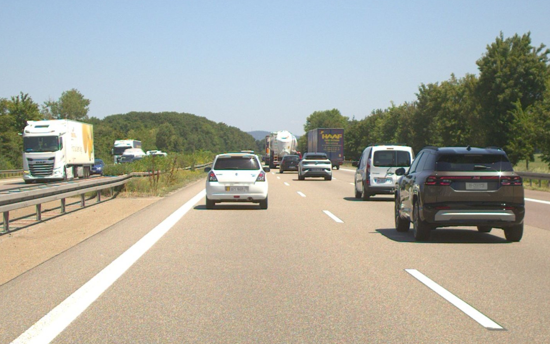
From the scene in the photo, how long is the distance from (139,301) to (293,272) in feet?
12.3

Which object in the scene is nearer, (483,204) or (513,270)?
(513,270)

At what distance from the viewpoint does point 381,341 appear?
35.6 feet

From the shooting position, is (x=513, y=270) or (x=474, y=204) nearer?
(x=513, y=270)

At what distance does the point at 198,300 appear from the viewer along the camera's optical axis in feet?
45.4

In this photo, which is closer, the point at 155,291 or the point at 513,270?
the point at 155,291

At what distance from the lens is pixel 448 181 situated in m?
21.7

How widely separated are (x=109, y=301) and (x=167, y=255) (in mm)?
5923

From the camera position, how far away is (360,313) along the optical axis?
41.7 ft

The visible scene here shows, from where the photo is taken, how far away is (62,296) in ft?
46.2

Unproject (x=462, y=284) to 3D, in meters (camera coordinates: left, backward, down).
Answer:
(-2.21, -15.69, 1.32)

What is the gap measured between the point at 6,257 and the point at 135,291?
183 inches

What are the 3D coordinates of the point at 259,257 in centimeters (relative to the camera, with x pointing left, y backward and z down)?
(22, -1955, 125)

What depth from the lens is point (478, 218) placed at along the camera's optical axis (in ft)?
70.6

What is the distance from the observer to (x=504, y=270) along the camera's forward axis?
58.0 feet

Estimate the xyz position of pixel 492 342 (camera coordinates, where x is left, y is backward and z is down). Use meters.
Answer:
(-1.77, -10.83, 1.38)

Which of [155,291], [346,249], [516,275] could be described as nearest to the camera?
[155,291]

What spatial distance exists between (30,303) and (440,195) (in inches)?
391

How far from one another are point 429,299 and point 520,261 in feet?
18.1

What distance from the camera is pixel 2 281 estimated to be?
611 inches

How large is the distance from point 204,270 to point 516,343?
23.1 feet

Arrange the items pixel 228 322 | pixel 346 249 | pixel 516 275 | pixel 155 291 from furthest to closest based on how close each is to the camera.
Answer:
pixel 346 249 > pixel 516 275 > pixel 155 291 > pixel 228 322

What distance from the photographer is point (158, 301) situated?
45.1 feet
